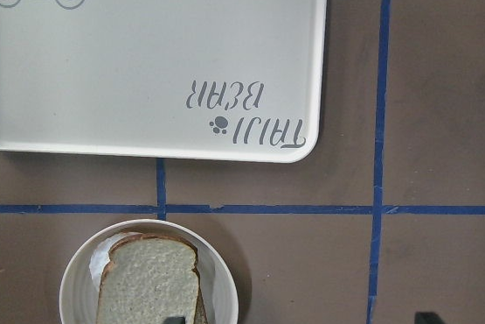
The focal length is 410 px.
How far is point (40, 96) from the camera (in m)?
0.446
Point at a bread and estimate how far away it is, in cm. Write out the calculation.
Position in the image: (150, 280)
Edges: (98, 297), (200, 293)
Size in the image = sqrt((200 - 98)^2 + (297 - 293)^2) = 102 px
Real size ≈ 10.4 cm
Depth = focal length * real size / size in the image = 410 * 10.4 / 102 = 41.8 cm
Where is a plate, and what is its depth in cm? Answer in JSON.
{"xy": [79, 293], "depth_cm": 46.0}
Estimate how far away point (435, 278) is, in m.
0.469
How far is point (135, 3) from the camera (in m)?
0.433
